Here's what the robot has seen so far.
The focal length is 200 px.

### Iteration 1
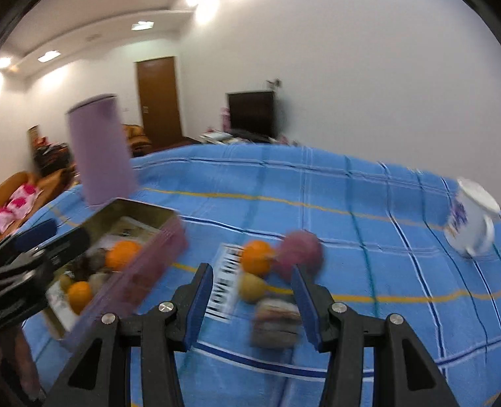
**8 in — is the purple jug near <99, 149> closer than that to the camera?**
No

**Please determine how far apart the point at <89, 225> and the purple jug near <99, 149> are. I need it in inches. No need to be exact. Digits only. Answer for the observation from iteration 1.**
6

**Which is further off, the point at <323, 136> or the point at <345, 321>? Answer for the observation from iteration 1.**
point at <323, 136>


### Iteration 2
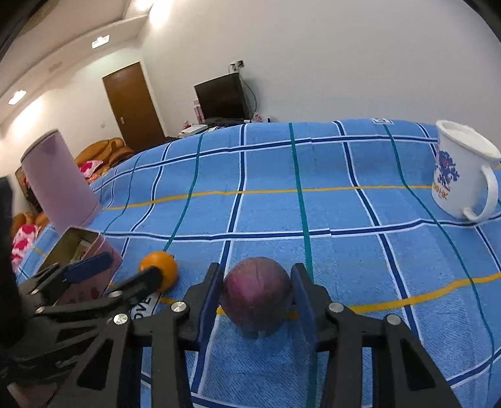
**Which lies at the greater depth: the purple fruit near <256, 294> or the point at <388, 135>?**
point at <388, 135>

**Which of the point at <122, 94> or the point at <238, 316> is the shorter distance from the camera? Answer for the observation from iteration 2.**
point at <238, 316>

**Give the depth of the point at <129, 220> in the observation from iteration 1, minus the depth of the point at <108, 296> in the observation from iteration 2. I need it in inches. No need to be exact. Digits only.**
8

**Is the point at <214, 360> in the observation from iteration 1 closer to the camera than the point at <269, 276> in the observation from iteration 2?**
No

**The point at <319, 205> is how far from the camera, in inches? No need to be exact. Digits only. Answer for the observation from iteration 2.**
9

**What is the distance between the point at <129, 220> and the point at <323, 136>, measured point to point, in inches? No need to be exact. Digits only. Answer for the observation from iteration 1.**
59

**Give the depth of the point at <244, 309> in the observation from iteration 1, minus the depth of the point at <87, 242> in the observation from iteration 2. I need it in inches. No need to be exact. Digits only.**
-3

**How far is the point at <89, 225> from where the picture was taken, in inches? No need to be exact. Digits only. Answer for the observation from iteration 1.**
9

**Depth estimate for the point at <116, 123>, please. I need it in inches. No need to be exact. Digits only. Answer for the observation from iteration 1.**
12

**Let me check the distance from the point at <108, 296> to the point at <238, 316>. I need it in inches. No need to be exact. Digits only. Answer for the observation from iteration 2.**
3

